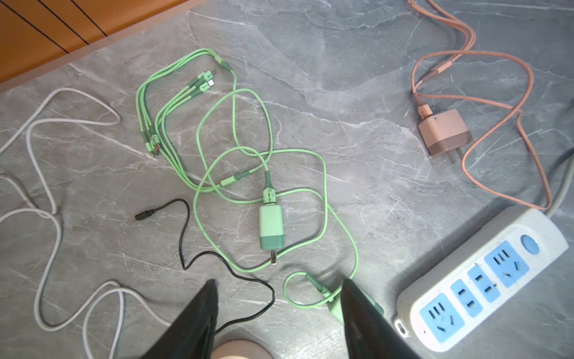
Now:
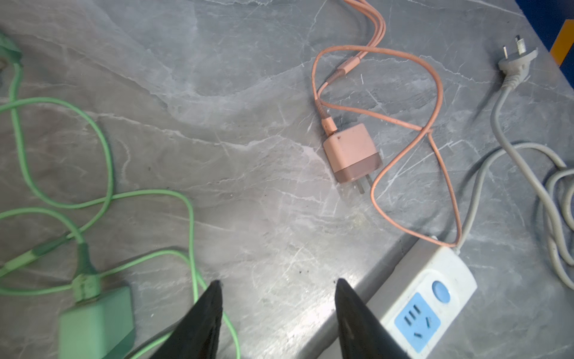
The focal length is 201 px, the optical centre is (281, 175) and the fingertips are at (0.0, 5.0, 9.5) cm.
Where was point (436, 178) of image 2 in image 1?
[525, 159]
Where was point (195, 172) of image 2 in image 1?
[322, 140]
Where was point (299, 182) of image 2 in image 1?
[398, 153]
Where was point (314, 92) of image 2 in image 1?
[412, 87]
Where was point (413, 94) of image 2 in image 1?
[500, 90]
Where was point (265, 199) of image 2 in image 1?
[371, 162]
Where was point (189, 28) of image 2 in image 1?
[319, 46]
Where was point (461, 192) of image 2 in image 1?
[551, 174]
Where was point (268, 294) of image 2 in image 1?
[372, 229]
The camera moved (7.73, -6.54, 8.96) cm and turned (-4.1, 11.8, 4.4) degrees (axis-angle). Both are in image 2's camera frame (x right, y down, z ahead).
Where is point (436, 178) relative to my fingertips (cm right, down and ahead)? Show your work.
Match in image 1: (525, 159)
Lens distortion: small
Without the rotation = (525, 159) rotated by (4.1, -11.8, -4.4) degrees = (442, 135)
Shift in y = 135 - 178 = -43 px
Pixels from centre = 135 - 175 = -40 px
Depth = (focal length × move down - pixels from centre × move ahead) / shift = (201 × (-6.54) - (-40) × 8.96) / (-43) = (-1314.54 - (-358.4)) / (-43) = -956.14 / (-43) = 22.2 cm
Right of the camera ≈ 17.3 cm
Down from the camera ≈ 0.3 cm
Offset = (right, down, depth) - fingertips = (17.3, 0.3, 22.2) - (0.0, 5.0, 9.5) = (17.3, -4.7, 12.7) cm
Would closing now pinch that exact spot? no
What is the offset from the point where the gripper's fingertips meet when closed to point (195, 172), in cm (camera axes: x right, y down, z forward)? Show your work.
Match in image 1: (322, 140)
Lens distortion: small
Without the rotation = (322, 140) rotated by (4.1, -11.8, -4.4) degrees = (277, 124)
Shift in x = 277 - 195 = 82 px
Pixels from centre = 277 - 281 = -4 px
Depth = (focal length × move right - pixels from centre × move ahead) / shift = (201 × 7.73 - (-4) × 8.96) / 82 = (1553.73 - (-35.84)) / 82 = 1589.57 / 82 = 19.4 cm
Right of the camera = (x - centre x) × depth / focal length = (195 - 281) × 19.4 / 201 = -8.3 cm
Down from the camera = (y - centre y) × depth / focal length = (172 - 175) × 19.4 / 201 = -0.3 cm
Offset = (right, down, depth) - fingertips = (-8.3, -0.3, 19.4) - (0.0, 5.0, 9.5) = (-8.3, -5.3, 9.9) cm
Would closing now pinch that exact spot? no
